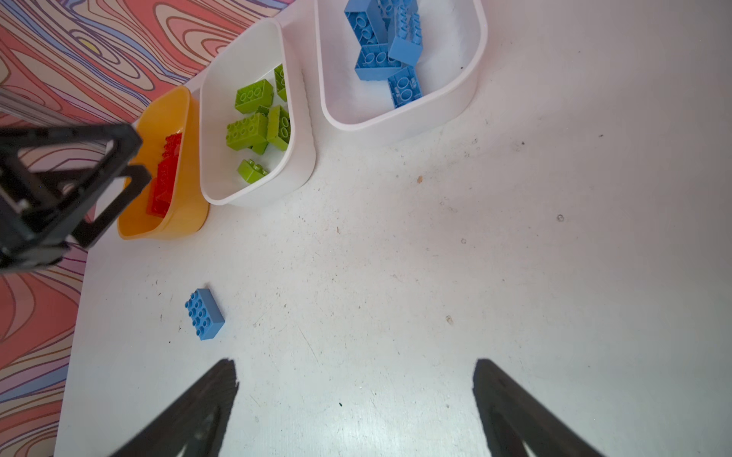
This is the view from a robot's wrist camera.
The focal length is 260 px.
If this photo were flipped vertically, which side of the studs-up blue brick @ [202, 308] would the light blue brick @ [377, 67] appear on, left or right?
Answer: Right.
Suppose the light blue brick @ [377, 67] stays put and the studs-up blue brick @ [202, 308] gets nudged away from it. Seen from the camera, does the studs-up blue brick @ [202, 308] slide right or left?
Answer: Left.
